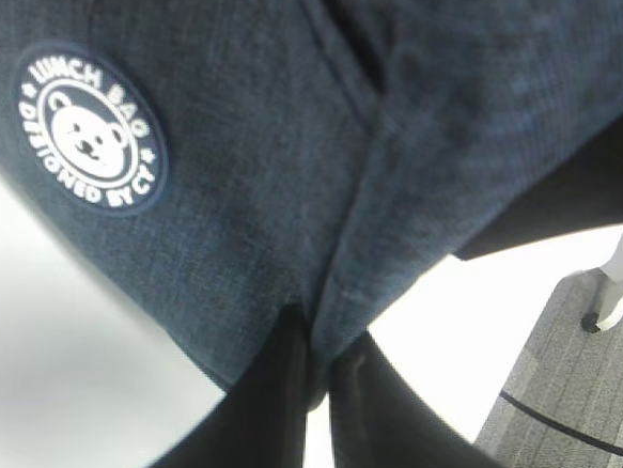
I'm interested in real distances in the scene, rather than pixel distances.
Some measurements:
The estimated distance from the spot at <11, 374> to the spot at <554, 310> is 135 cm.
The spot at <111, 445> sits 17 cm from the camera.
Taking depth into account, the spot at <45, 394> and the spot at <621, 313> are 149 cm apart.
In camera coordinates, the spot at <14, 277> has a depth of 17 cm.
